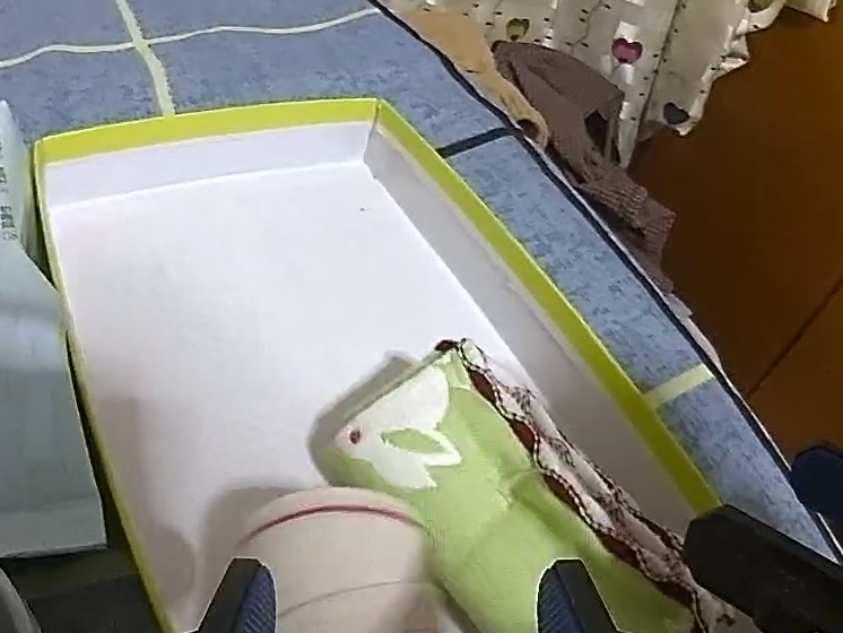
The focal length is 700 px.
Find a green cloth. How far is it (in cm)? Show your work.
Pixel: (433, 445)
Endpoints: (449, 594), (557, 497)
Apparent size = √((557 − 449)² + (594 − 497)²) = 145 px
Physical size ≈ 3.7 cm
Distance from the camera = focal length × physical size ÷ apparent size = 700 × 3.7 ÷ 145 = 17.9 cm
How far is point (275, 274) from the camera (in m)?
0.254
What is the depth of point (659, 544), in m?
0.168
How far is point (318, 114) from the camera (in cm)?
28.3
